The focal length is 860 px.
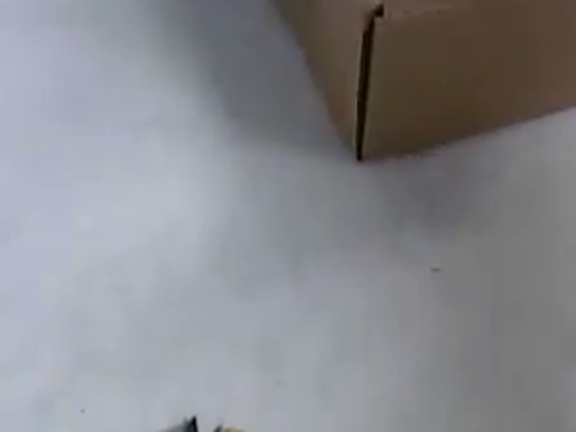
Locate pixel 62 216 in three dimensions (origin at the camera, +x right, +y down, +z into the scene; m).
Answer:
(-0.060, 0.000, 0.231)

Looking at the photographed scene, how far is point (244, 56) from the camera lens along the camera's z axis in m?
0.266

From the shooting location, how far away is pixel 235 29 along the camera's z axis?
0.273m

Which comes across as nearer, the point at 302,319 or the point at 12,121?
the point at 302,319

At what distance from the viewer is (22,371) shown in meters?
0.203

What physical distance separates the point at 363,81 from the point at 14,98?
0.110m

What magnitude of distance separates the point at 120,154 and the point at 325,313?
77 millimetres

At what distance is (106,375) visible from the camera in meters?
0.202

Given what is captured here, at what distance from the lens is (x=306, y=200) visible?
9.14 inches

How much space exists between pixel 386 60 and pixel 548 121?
66 millimetres

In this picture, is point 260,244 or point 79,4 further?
point 79,4

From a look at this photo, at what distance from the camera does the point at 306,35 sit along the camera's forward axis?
0.250 m

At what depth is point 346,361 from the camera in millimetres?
203

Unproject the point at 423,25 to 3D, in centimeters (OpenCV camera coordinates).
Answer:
(3.0, -4.2, 19.8)

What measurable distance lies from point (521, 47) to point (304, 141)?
0.063 metres

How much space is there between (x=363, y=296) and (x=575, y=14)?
83 mm

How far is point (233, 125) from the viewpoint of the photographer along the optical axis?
0.816ft

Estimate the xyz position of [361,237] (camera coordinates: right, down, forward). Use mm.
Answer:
(19, 6, 225)

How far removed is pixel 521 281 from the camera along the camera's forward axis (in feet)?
0.708

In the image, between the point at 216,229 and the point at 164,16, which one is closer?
the point at 216,229

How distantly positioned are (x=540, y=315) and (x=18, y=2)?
7.42 inches
